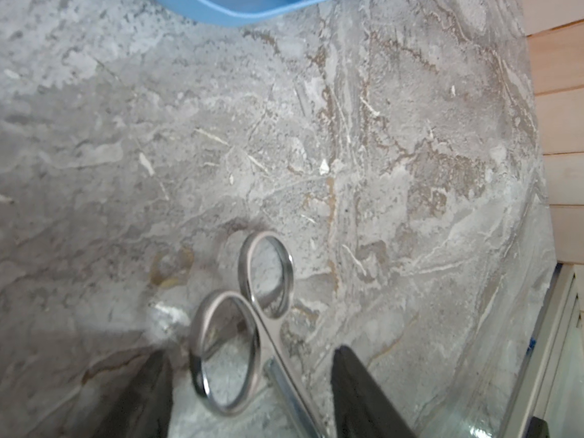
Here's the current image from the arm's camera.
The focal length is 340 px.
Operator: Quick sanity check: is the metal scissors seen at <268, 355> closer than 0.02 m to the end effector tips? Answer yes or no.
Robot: No.
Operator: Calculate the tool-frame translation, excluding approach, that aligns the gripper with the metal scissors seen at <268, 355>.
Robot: Right: 0.008 m / down: 0.021 m.
